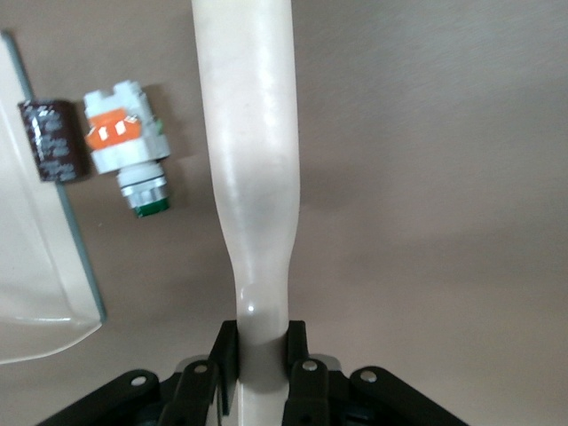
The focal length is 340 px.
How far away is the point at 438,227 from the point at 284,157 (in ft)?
0.458

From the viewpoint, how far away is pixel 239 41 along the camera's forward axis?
0.120 m

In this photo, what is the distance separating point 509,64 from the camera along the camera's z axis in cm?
19.3

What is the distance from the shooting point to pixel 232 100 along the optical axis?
124 mm

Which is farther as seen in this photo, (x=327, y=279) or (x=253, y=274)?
(x=327, y=279)

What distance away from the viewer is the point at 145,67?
0.222 meters

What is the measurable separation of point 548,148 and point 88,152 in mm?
302

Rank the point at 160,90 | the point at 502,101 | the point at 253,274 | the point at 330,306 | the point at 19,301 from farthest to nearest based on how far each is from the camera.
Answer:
the point at 19,301
the point at 330,306
the point at 160,90
the point at 502,101
the point at 253,274

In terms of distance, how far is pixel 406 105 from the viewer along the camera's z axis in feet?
0.677

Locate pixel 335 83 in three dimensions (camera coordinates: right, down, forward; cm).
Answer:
(3.0, -8.0, 20.9)

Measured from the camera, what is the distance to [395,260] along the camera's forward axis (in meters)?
0.233

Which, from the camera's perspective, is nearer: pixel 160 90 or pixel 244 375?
pixel 244 375

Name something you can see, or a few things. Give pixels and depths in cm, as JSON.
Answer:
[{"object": "brush handle", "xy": [253, 160], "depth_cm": 12.7}, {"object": "block", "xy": [53, 141], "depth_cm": 23.5}]

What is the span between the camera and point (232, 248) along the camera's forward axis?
5.51 inches

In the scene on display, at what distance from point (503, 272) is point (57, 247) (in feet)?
1.054

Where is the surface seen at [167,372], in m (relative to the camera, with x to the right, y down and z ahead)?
(-0.098, 0.130, 0.281)

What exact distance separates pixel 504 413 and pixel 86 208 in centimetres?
34.8

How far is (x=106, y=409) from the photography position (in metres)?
0.095
